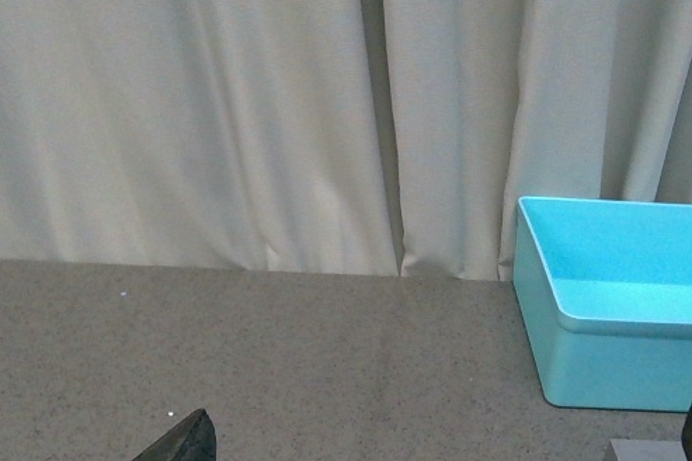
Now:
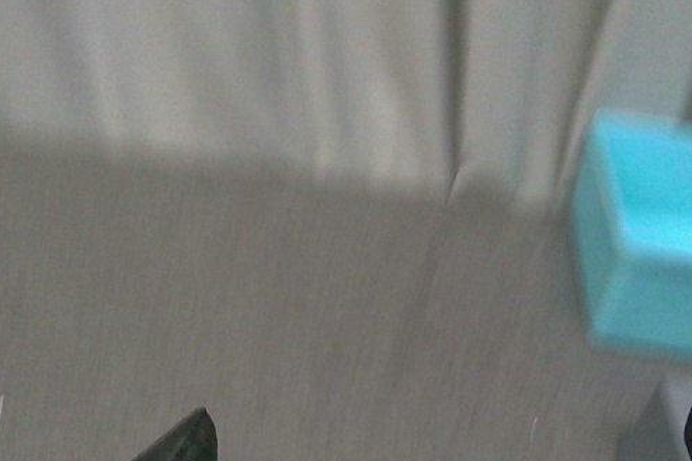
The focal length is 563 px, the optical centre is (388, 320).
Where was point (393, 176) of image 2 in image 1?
[342, 267]
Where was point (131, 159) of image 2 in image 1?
[82, 271]
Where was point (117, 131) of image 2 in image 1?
[67, 245]
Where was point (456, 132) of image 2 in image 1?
[398, 222]
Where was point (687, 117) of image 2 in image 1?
[605, 192]
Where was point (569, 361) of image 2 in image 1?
[526, 432]
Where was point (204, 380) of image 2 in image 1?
out of view
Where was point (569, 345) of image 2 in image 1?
[524, 416]
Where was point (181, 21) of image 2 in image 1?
[128, 141]
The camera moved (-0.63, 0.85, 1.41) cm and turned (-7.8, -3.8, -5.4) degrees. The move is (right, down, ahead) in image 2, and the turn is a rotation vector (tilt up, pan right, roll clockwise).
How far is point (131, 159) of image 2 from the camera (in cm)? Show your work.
Match in image 1: (82, 271)
Lens distortion: small
Without the rotation = (82, 271) rotated by (7.8, 3.8, 5.4) degrees = (131, 168)
Shift in y = 168 - 159 = 9 px, too small to triangulate
Depth ~ 65.1 cm
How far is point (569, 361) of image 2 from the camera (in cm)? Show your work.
Match in image 1: (526, 432)
Lens distortion: small
Without the rotation = (526, 432) rotated by (7.8, 3.8, 5.4) degrees = (556, 369)
Shift in x = 556 - 569 = -13 px
Pixels from centre = 556 - 388 = 168 px
Depth = (focal length * move right - pixels from centre * move ahead) / shift = (563 * (-0.63) - 168 * 1.41) / (-13) = (-354.69 - 236.88) / (-13) = -591.57 / (-13) = 45.5 cm
